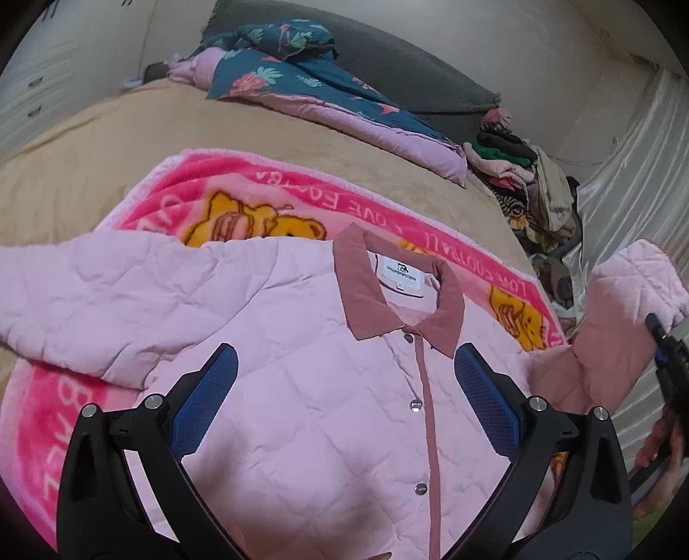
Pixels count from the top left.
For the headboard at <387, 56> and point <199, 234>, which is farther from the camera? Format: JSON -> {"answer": "headboard at <387, 56>"}
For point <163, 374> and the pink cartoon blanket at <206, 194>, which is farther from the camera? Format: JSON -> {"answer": "pink cartoon blanket at <206, 194>"}
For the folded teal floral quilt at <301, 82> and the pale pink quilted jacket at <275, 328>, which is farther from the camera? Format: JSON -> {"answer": "folded teal floral quilt"}
